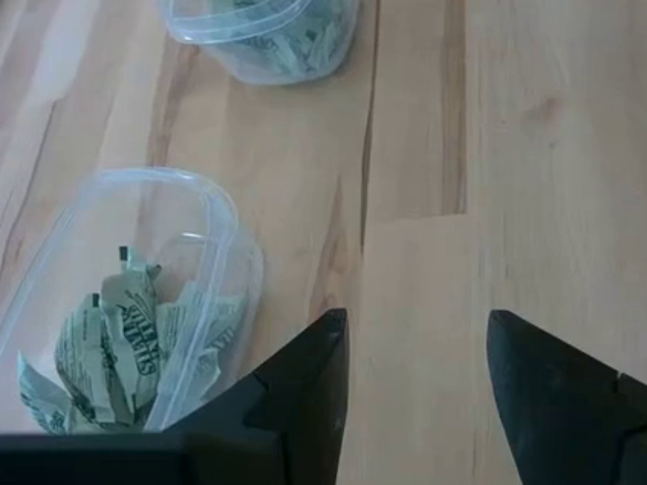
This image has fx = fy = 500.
Tell me the distance from the viewpoint to the spot at pixel 340,77. Answer in mm. Tell me briefly. -> Roughly 247 mm from the viewpoint.
Now find how far the spot at pixel 340,77 is from the spot at pixel 600,384. Answer in mm. Tell me briefly. -> 209 mm or so.
Estimate how far from the lens the spot at pixel 202,211 is. Answer in mm. Tell me briefly. -> Approximately 255 mm.
Give the depth of the spot at pixel 124,83 relative to the camera. Answer in mm. Tell me briefly. -> The camera is 321 mm from the spot at pixel 124,83.
Need the farther of the spot at pixel 179,292 and the spot at pixel 600,384 from the camera. Tell me briefly. -> The spot at pixel 179,292 is the farther one.
